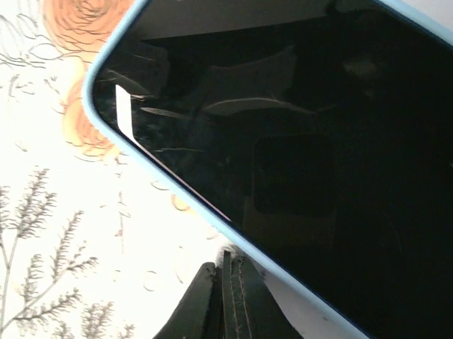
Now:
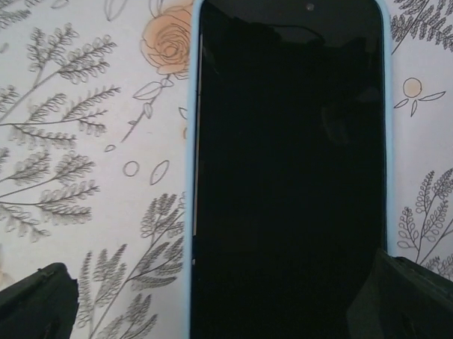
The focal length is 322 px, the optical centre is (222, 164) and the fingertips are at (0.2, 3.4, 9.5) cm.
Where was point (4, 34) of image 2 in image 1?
out of view
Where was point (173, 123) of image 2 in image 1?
[157, 202]
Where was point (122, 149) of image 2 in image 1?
[128, 267]
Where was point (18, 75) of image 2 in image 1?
out of view
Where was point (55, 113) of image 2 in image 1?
[43, 279]
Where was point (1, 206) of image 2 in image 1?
out of view
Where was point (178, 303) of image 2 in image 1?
out of view
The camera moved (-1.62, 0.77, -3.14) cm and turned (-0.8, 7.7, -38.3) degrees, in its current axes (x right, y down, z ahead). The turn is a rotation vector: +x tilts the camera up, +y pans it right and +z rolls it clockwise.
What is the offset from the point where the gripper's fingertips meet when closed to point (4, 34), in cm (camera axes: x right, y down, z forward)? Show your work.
In image 1: out of view, so can't triangulate
Depth by eye ≈ 13.1 cm
Right of the camera ≈ -9.0 cm
Down from the camera ≈ -5.4 cm
Offset = (right, down, depth) − fingertips = (-9.0, -5.4, 13.1) − (0.2, 3.4, 9.5) = (-9.2, -8.8, 3.6) cm
Between the fingers? no
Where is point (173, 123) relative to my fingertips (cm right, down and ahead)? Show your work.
In image 1: (157, 202)
Lens distortion: small
Corrected for the turn = (157, 202) rotated by (0.8, -7.7, 38.3) degrees = (105, 135)
Parallax in x = 105 − 173 = -68 px
Pixels from centre = 105 − 222 = -117 px
Depth = (focal length × move right − pixels from centre × move ahead) ÷ parallax = (322 × (-1.62) − (-117) × (-3.14)) ÷ (-68) = (-521.64 − 367.38) ÷ (-68) = -889.02 ÷ (-68) = 13.1 cm
Right of the camera = (x − centre x) × depth ÷ focal length = (173 − 222) × 13.1 ÷ 322 = -2.0 cm
Down from the camera = (y − centre y) × depth ÷ focal length = (123 − 164) × 13.1 ÷ 322 = -1.7 cm
Offset = (right, down, depth) − fingertips = (-2.0, -1.7, 13.1) − (0.2, 3.4, 9.5) = (-2.2, -5.1, 3.6) cm
Between the fingers? no
